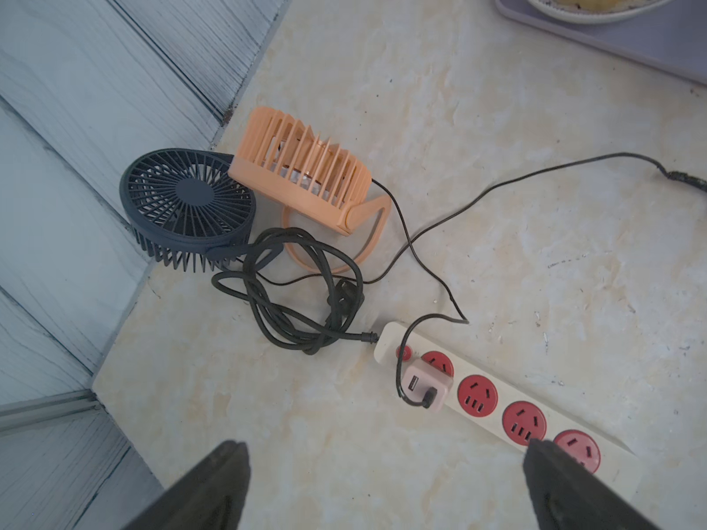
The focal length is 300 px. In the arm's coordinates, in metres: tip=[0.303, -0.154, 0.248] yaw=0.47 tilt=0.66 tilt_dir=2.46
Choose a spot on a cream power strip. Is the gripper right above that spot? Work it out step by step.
Cream power strip: pixel (476, 397)
Where the gripper would land: (442, 363)
Offset right in the picture ~ 0.029 m
Offset up in the picture ~ -0.028 m
Picture right, in the arm's axes = (cos(yaw), sin(yaw)) = (cos(0.47), sin(0.47)) = (0.892, 0.453)
Picture up, in the arm's axes = (-sin(yaw), cos(yaw)) = (-0.453, 0.892)
Move = offset right * picture right + offset up * picture up = 0.029 * (0.892, 0.453) + (-0.028) * (-0.453, 0.892) = (0.039, -0.012) m
New position = tip + move = (0.303, -0.154) + (0.039, -0.012) = (0.342, -0.166) m
Length of the move = sqrt(0.039**2 + (-0.012)**2) = 0.041 m
Lined up (within 0.02 m)? 0.041 >= 0.02, so no
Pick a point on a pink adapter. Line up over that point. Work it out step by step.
Pink adapter: pixel (427, 382)
Where the gripper would land: (442, 363)
Offset right in the picture ~ -0.009 m
Offset up in the picture ~ -0.010 m
Picture right, in the arm's axes = (cos(yaw), sin(yaw)) = (cos(0.47), sin(0.47)) = (0.892, 0.453)
Picture up, in the arm's axes = (-sin(yaw), cos(yaw)) = (-0.453, 0.892)
Move = offset right * picture right + offset up * picture up = -0.009 * (0.892, 0.453) + (-0.010) * (-0.453, 0.892) = (-0.003, -0.013) m
New position = tip + move = (0.303, -0.154) + (-0.003, -0.013) = (0.300, -0.167) m
Length of the move = sqrt((-0.003)**2 + (-0.013)**2) = 0.013 m
Already lined up (within 0.02 m)? 0.013 < 0.02, so yes
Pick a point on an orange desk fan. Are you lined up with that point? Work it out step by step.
Orange desk fan: pixel (305, 170)
Where the gripper would land: (442, 363)
Offset right in the picture ~ -0.097 m
Offset up in the picture ~ 0.155 m
Picture right, in the arm's axes = (cos(yaw), sin(yaw)) = (cos(0.47), sin(0.47)) = (0.892, 0.453)
Picture up, in the arm's axes = (-sin(yaw), cos(yaw)) = (-0.453, 0.892)
Move = offset right * picture right + offset up * picture up = -0.097 * (0.892, 0.453) + 0.155 * (-0.453, 0.892) = (-0.157, 0.094) m
New position = tip + move = (0.303, -0.154) + (-0.157, 0.094) = (0.146, -0.060) m
Length of the move = sqrt((-0.157)**2 + 0.094**2) = 0.183 m
Lined up (within 0.02 m)? 0.183 >= 0.02, so no
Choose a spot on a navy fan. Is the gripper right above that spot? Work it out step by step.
Navy fan: pixel (190, 206)
Where the gripper would land: (442, 363)
Offset right in the picture ~ -0.252 m
Offset up in the picture ~ 0.151 m
Picture right, in the arm's axes = (cos(yaw), sin(yaw)) = (cos(0.47), sin(0.47)) = (0.892, 0.453)
Picture up, in the arm's axes = (-sin(yaw), cos(yaw)) = (-0.453, 0.892)
Move = offset right * picture right + offset up * picture up = -0.252 * (0.892, 0.453) + 0.151 * (-0.453, 0.892) = (-0.293, 0.021) m
New position = tip + move = (0.303, -0.154) + (-0.293, 0.021) = (0.010, -0.133) m
Length of the move = sqrt((-0.293)**2 + 0.021**2) = 0.294 m
Lined up (within 0.02 m)? 0.294 >= 0.02, so no
